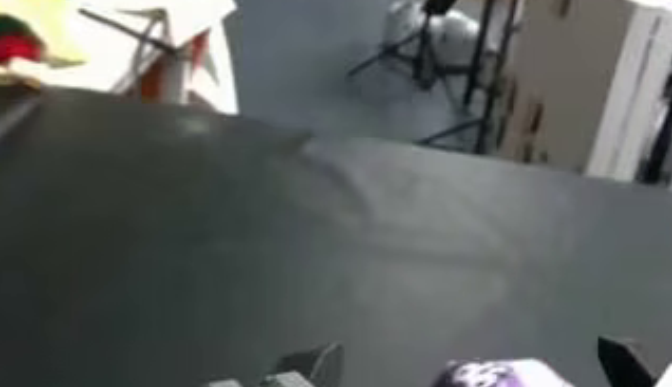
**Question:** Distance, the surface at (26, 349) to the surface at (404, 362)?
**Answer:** Approximately 18.1 cm.

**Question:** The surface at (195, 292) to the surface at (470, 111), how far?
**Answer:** Approximately 297.6 cm.

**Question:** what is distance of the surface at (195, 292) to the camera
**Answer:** Approximately 40.1 cm.

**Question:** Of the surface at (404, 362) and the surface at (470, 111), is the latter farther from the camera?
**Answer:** Yes.

